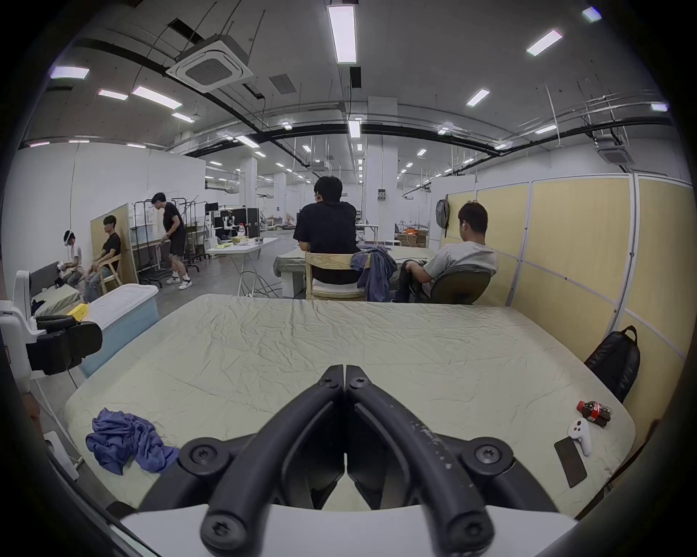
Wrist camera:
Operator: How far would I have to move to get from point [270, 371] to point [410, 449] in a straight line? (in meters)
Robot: 0.63 meters
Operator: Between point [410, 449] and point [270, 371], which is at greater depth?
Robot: Point [270, 371]
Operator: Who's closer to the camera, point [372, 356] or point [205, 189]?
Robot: Point [372, 356]
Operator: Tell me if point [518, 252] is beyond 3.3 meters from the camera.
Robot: Nope
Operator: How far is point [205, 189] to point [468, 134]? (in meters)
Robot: 8.82 meters
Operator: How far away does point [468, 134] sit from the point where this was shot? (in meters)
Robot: 5.01 meters
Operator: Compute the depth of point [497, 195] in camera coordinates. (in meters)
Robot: 1.62 meters
